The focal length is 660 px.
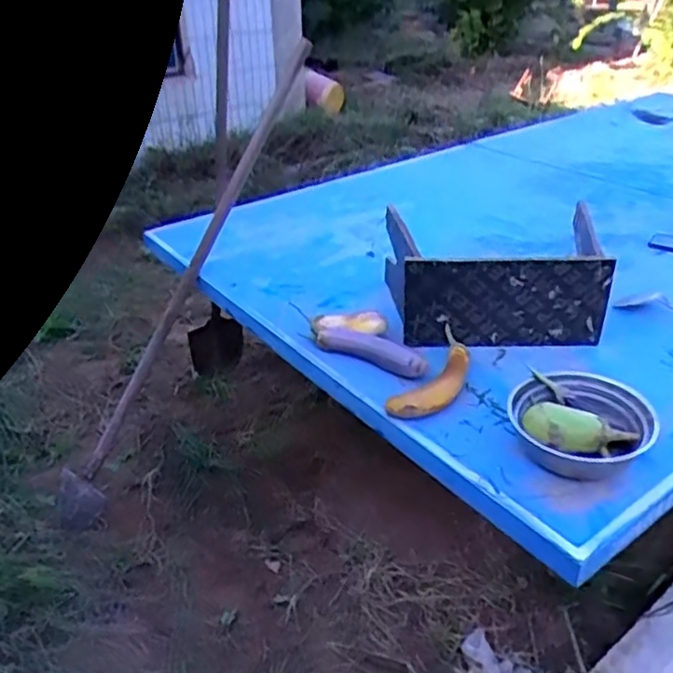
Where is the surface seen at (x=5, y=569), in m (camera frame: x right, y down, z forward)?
(-0.720, 0.505, 1.426)

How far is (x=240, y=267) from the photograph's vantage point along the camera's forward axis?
1570 mm

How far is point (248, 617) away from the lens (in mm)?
1444

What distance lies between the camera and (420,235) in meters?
1.687

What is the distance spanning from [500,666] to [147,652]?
733 millimetres

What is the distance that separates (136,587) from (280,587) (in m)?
0.325

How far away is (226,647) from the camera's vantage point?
138.8 cm

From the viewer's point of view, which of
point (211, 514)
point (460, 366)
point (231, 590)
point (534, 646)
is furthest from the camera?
point (211, 514)

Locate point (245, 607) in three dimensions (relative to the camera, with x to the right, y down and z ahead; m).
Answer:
(-0.202, 0.603, 1.462)

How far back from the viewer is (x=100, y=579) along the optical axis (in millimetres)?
1488

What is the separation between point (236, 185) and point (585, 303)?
809 mm

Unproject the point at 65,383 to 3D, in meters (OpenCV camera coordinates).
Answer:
(-0.872, 0.152, 2.114)

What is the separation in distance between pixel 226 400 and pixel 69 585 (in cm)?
71.9

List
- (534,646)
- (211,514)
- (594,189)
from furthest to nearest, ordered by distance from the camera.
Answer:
1. (594,189)
2. (211,514)
3. (534,646)

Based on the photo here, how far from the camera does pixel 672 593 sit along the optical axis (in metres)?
1.295

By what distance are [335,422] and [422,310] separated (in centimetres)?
82.5

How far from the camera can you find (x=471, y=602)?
1458 mm

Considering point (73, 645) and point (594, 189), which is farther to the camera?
point (594, 189)

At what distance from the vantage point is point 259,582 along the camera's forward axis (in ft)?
4.963

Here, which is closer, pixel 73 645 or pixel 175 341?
pixel 73 645

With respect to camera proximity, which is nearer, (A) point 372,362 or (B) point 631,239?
(A) point 372,362

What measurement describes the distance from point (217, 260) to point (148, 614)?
82.9 cm

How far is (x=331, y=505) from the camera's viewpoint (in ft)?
5.548
